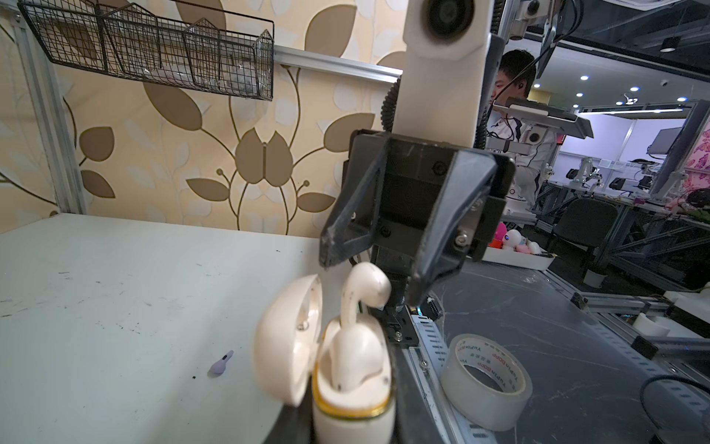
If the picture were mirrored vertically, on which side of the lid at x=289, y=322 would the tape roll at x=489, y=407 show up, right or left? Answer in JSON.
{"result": "right"}

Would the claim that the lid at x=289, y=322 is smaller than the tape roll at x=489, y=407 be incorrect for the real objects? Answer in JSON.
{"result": "no"}

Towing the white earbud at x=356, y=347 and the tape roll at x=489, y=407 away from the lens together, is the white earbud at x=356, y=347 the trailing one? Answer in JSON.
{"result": "yes"}

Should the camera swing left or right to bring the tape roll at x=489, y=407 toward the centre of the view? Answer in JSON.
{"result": "right"}

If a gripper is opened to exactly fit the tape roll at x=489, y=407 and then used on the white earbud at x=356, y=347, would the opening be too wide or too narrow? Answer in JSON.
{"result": "too wide"}

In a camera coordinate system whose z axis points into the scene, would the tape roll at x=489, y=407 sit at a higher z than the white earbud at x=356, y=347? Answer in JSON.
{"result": "yes"}

